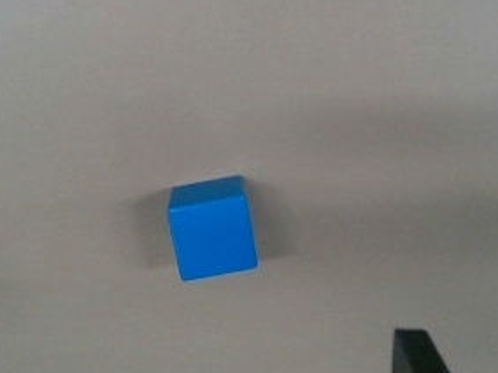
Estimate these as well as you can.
(1) Not the length, the width: how wide is the blue block at (211, 219)? No need to be exact.
Solution: 2 inches
(2) From the camera, how far is the blue block at (211, 219)? No need to be exact.
Solution: 17 inches
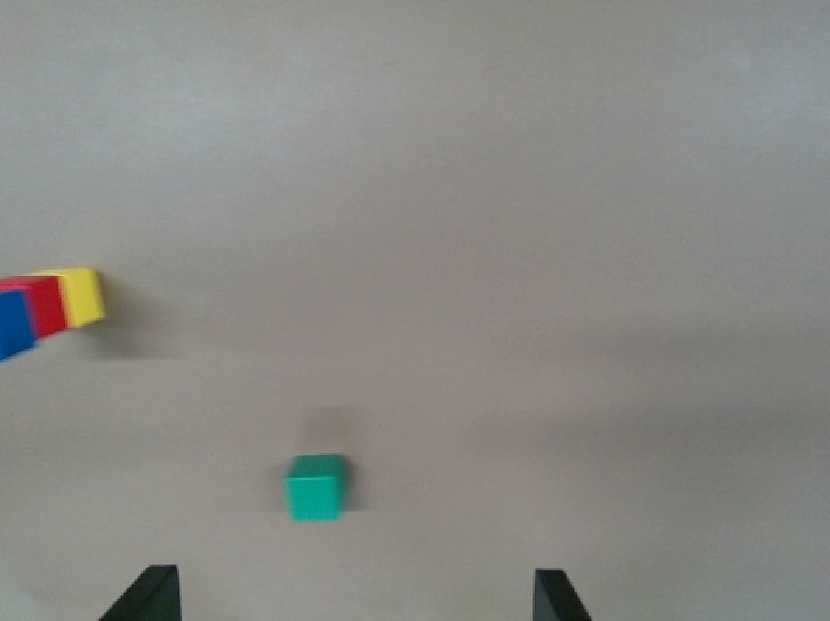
(3) From the camera, how far is the red block at (42, 289)? No need to be exact.
Solution: 20 inches
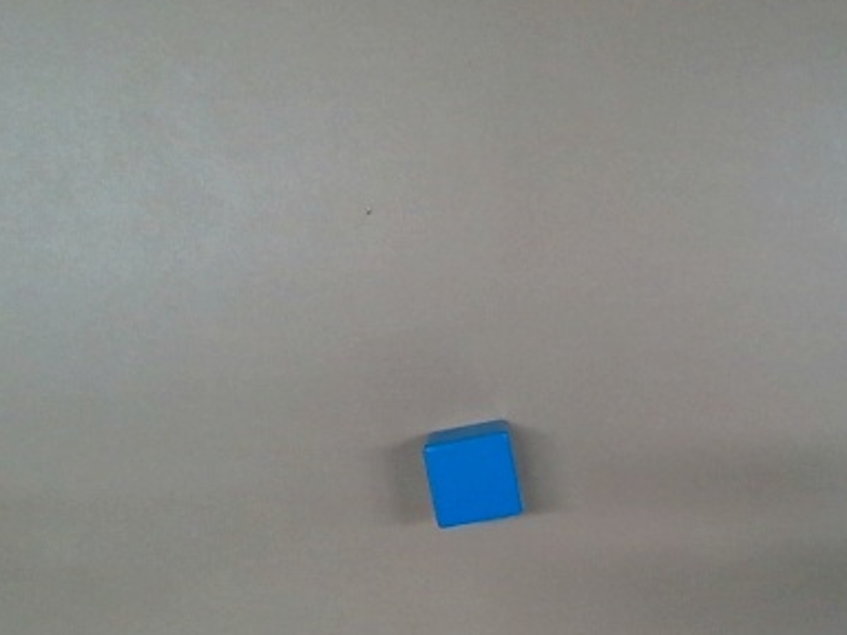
(4) From the camera, how far is the blue block at (469, 463)? No need to be exact.
Solution: 19 inches
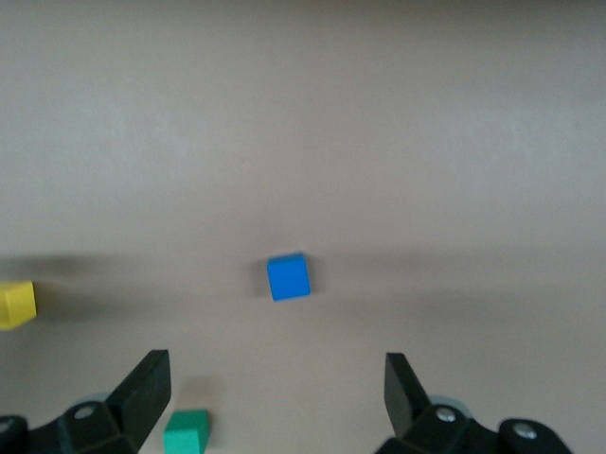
(5) From the camera, how far is the blue block at (287, 270)? No need to be exact.
Solution: 19 inches
